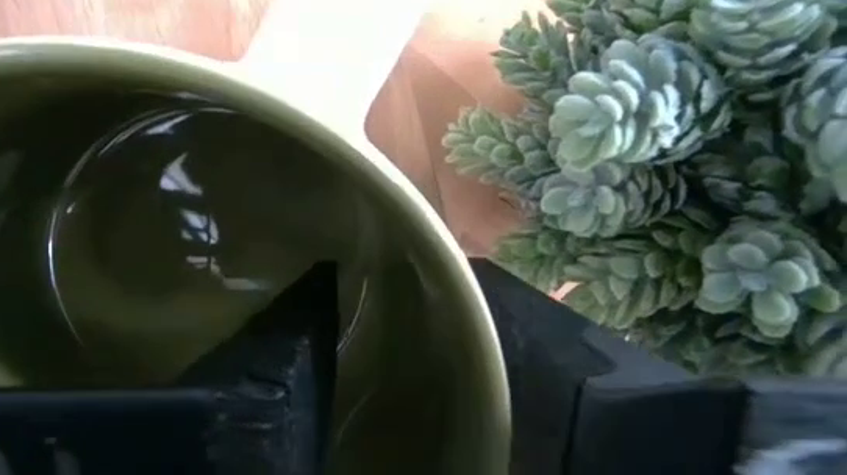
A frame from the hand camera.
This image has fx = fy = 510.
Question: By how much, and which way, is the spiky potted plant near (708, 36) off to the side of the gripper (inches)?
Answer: Should be 1.9in right.

